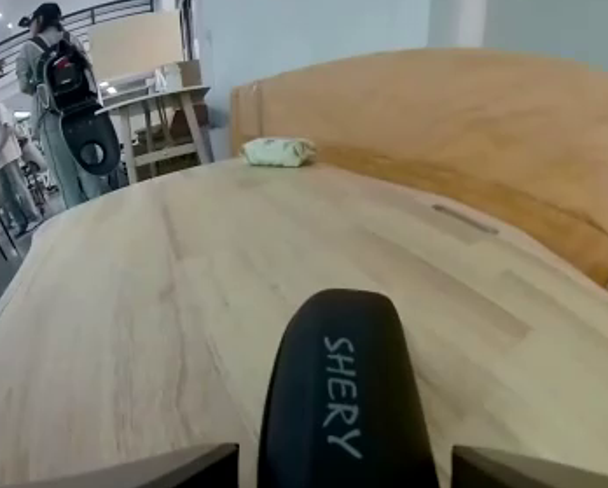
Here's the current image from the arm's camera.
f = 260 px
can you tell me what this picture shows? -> a light wooden table with a small pale green packet near its far end, a black piece marked "shery" up close, and a person with a backpack standing in the background.
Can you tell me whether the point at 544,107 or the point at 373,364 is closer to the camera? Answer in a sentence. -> Of the point at 544,107 and the point at 373,364, the shallower in depth is the point at 373,364.
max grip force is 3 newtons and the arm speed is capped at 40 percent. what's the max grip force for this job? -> the max grip force is 3 newtons.
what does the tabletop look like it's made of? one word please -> wood
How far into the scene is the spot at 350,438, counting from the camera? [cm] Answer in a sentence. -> In this image, the depth of the spot at 350,438 is roughly 8.1 centimetres.
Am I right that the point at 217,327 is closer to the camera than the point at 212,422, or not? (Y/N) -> N
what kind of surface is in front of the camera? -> it's a light, wood-grained tabletop.
